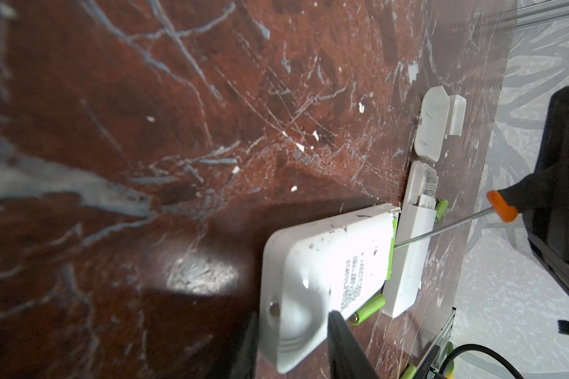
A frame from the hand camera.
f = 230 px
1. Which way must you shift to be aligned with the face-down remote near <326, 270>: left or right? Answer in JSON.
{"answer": "right"}
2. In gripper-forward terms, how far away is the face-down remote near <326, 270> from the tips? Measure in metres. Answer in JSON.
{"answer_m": 0.010}
